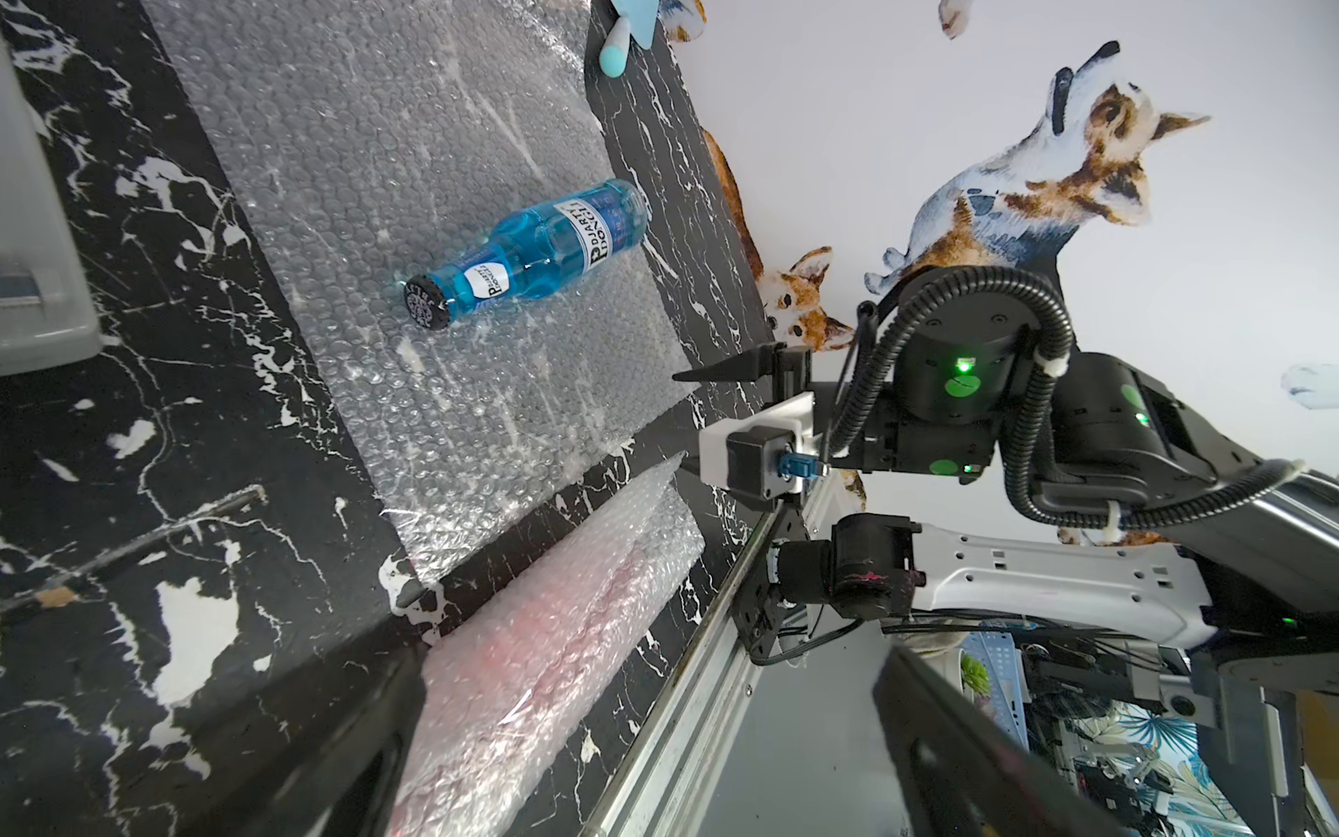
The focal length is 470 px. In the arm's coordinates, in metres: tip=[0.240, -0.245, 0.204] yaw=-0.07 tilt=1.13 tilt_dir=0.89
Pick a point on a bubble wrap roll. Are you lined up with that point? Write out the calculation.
Bubble wrap roll: pixel (518, 672)
Spot straight below the gripper: (323, 636)
Error right in the picture ~ 0.063 m
Error up in the picture ~ -0.015 m
Picture right, in the arm's axes = (cos(yaw), sin(yaw)) = (cos(-0.07), sin(-0.07)) = (0.998, -0.070)
Picture up, in the arm's axes = (-sin(yaw), cos(yaw)) = (0.070, 0.998)
Move = error right * picture right + error up * picture up = 0.063 * (0.998, -0.070) + (-0.015) * (0.070, 0.998) = (0.062, -0.019) m
Goal = tip + move = (0.240, -0.245) + (0.062, -0.019) = (0.302, -0.264) m
Distance to move = sqrt(0.062**2 + (-0.019)**2) = 0.065 m
Lined up (within 0.02 m)? 0.065 >= 0.02, so no
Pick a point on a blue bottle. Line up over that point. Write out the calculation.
Blue bottle: pixel (560, 236)
Spot straight below the gripper: (323, 636)
Error right in the picture ~ 0.060 m
Error up in the picture ~ 0.208 m
Picture right, in the arm's axes = (cos(yaw), sin(yaw)) = (cos(-0.07), sin(-0.07)) = (0.998, -0.070)
Picture up, in the arm's axes = (-sin(yaw), cos(yaw)) = (0.070, 0.998)
Move = error right * picture right + error up * picture up = 0.060 * (0.998, -0.070) + 0.208 * (0.070, 0.998) = (0.074, 0.203) m
Goal = tip + move = (0.240, -0.245) + (0.074, 0.203) = (0.314, -0.042) m
Distance to move = sqrt(0.074**2 + 0.203**2) = 0.216 m
Already lined up (within 0.02 m)? 0.216 >= 0.02, so no
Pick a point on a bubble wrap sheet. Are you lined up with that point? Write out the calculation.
Bubble wrap sheet: pixel (397, 120)
Spot straight below the gripper: (323, 636)
Error right in the picture ~ -0.021 m (measured parallel to the ground, though from here the point appears right of the landing spot)
Error up in the picture ~ 0.271 m
Picture right, in the arm's axes = (cos(yaw), sin(yaw)) = (cos(-0.07), sin(-0.07)) = (0.998, -0.070)
Picture up, in the arm's axes = (-sin(yaw), cos(yaw)) = (0.070, 0.998)
Move = error right * picture right + error up * picture up = -0.021 * (0.998, -0.070) + 0.271 * (0.070, 0.998) = (-0.002, 0.272) m
Goal = tip + move = (0.240, -0.245) + (-0.002, 0.272) = (0.238, 0.027) m
Distance to move = sqrt((-0.002)**2 + 0.272**2) = 0.272 m
Lined up (within 0.02 m)? 0.272 >= 0.02, so no
